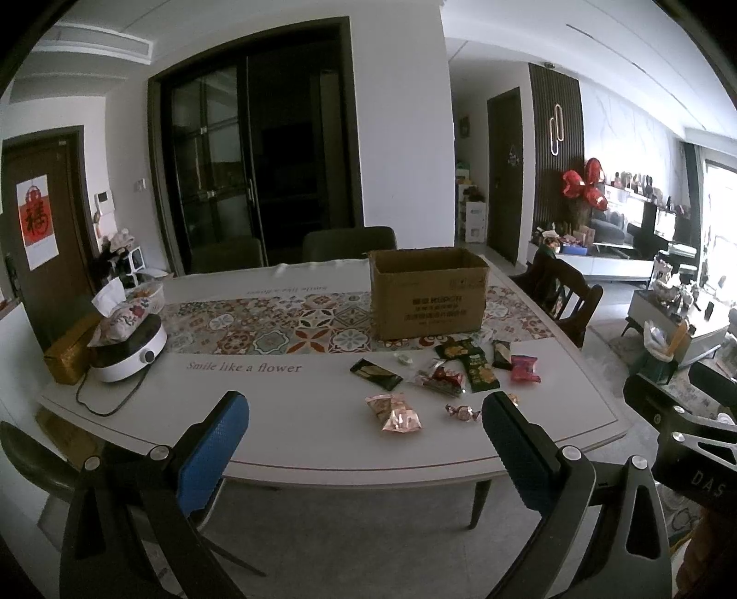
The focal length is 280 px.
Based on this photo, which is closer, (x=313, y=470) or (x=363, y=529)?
(x=313, y=470)

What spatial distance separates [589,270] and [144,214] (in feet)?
13.195

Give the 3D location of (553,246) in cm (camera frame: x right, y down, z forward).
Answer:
(170.1, -60.3, 209.7)

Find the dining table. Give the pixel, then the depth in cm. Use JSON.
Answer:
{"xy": [295, 414], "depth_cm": 42.0}

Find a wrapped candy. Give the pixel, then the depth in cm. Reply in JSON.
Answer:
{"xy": [462, 412], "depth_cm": 38.3}

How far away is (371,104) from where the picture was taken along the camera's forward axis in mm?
1344

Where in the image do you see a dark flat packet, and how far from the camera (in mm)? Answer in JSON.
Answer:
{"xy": [375, 373], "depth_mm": 492}

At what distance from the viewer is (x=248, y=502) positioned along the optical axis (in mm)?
859

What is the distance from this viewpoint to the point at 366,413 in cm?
41.9

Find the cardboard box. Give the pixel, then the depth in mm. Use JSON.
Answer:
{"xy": [428, 294], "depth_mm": 532}

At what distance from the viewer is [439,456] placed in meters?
0.336

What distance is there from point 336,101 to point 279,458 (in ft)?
6.267

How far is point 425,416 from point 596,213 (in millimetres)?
3197

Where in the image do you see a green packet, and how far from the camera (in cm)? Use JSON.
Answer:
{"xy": [481, 373], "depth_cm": 45.8}

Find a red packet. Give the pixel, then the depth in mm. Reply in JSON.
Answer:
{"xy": [524, 368], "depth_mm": 444}

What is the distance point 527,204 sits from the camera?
241.9 centimetres

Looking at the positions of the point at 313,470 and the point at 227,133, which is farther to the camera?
the point at 227,133

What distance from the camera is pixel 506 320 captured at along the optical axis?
2.025 ft

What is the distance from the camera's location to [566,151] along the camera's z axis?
1947 mm

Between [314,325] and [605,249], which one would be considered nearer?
[314,325]

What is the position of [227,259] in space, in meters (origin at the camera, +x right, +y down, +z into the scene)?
(-0.587, -0.230, 1.091)

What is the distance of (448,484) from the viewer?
0.299 m

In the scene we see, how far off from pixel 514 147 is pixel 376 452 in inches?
133.77
